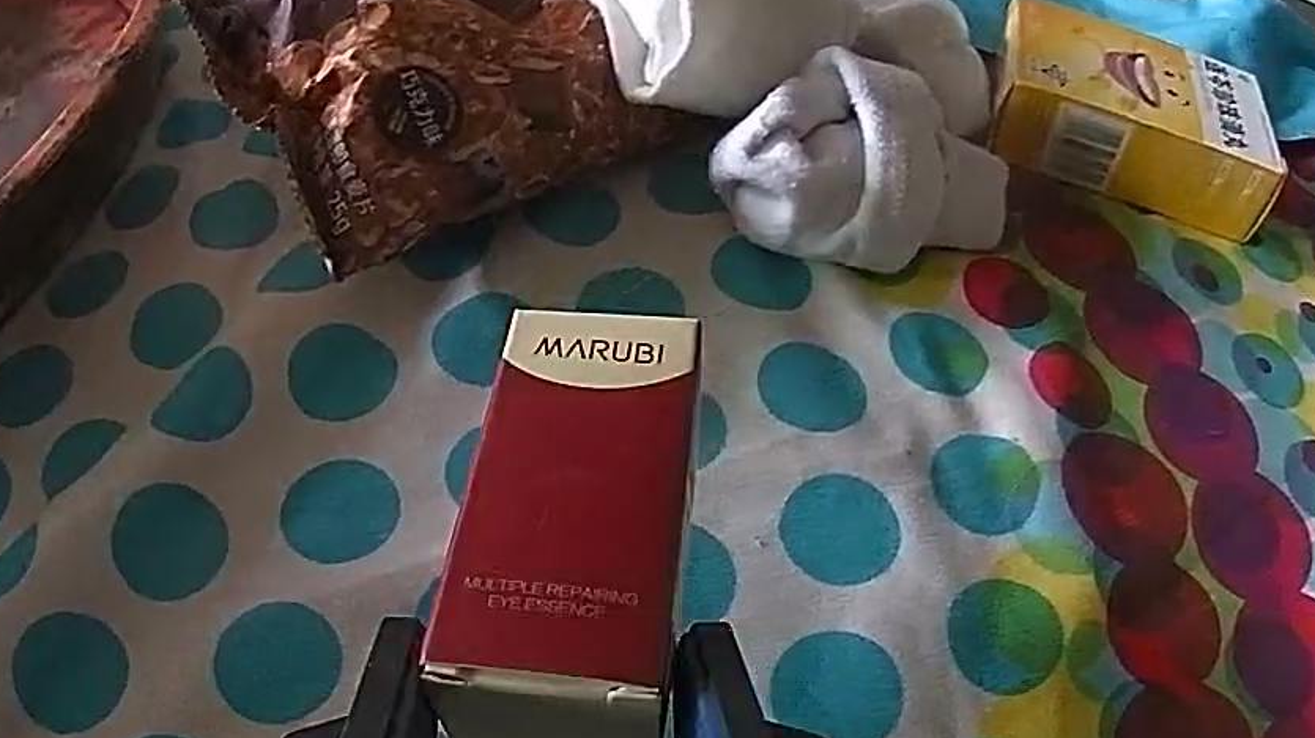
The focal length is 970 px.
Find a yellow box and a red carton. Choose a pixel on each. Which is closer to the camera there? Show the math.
Yellow box: at (1120, 112), depth ~ 22.1 cm
Red carton: at (551, 630), depth ~ 11.1 cm
Depths: 11.1 < 22.1
Answer: red carton
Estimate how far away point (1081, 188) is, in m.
0.246
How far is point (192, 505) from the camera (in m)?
0.192
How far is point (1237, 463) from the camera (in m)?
0.190
